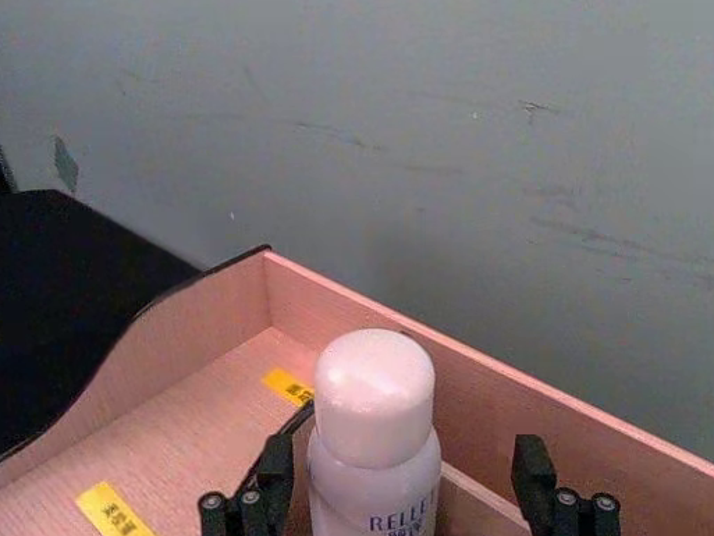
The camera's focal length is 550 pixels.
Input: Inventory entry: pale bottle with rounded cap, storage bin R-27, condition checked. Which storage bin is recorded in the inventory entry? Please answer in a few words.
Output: Storage bin R-27
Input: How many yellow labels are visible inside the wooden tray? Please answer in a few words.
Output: Two yellow labels
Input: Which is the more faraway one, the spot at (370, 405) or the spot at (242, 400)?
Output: the spot at (242, 400)
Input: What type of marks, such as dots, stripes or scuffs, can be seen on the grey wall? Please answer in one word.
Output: Scuffs
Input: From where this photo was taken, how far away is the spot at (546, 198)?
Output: 11.4 inches
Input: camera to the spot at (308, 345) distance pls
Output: 13.0 inches
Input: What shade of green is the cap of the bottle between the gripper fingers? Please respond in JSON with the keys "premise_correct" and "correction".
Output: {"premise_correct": false, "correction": "The cap is not green; it is a whitish, pale pink colour."}
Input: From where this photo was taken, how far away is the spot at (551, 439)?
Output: 8.9 inches
